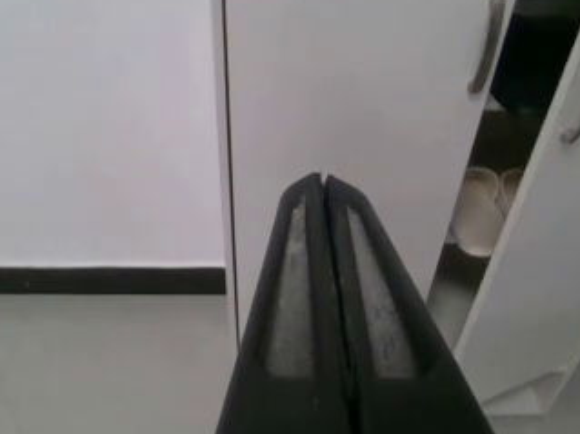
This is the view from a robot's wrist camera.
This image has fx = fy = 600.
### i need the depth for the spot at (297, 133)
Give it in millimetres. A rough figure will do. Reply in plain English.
It's about 570 millimeters away.

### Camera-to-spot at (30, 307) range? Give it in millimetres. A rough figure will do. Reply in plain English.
1108 millimeters.

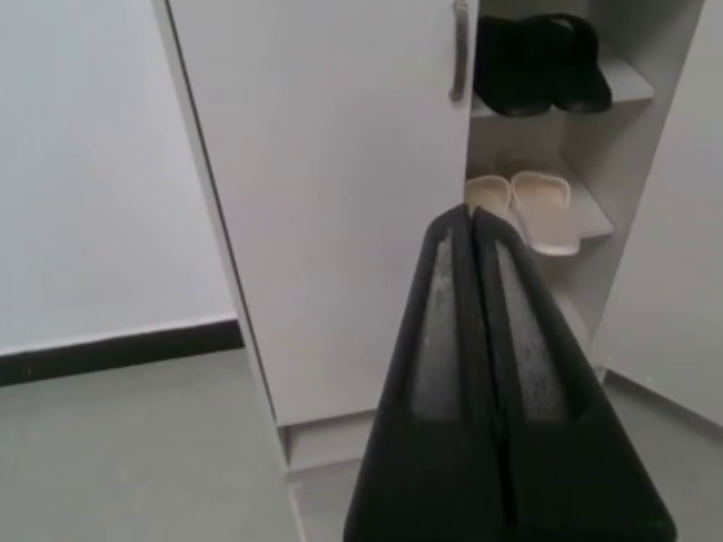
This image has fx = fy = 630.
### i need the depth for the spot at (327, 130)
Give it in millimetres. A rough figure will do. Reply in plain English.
It's about 556 millimeters away.

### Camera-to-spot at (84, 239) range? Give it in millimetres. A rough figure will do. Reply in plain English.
951 millimeters.

